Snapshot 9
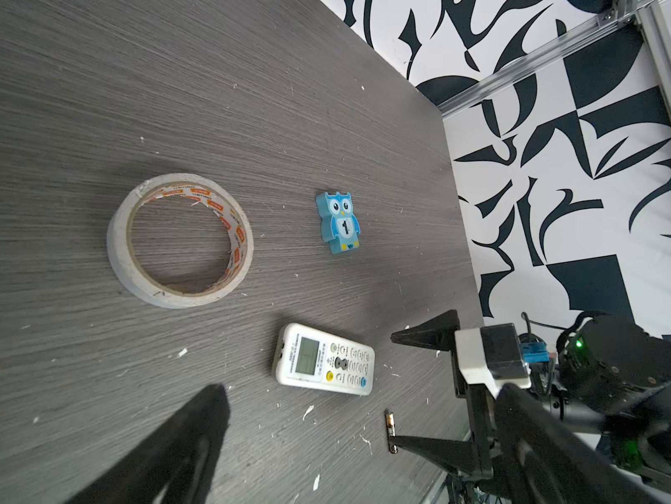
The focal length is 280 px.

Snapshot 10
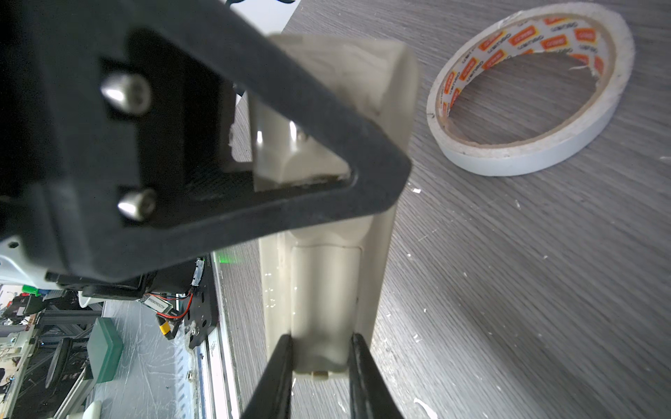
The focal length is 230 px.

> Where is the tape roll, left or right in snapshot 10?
right
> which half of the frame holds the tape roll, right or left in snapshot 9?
left
